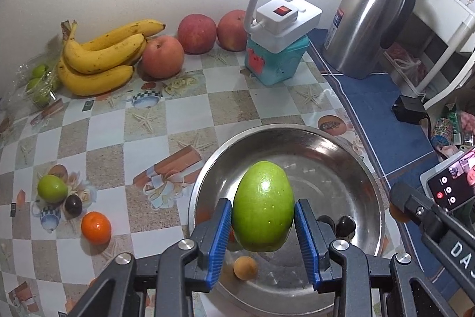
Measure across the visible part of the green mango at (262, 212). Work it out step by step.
Physical size ≈ 5.2 cm
Opposite edges: (259, 252), (268, 160)
Apparent size = √((268 - 259)² + (252 - 160)²) = 92 px
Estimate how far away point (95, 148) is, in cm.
24.1
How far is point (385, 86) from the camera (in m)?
0.42
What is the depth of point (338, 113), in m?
0.34
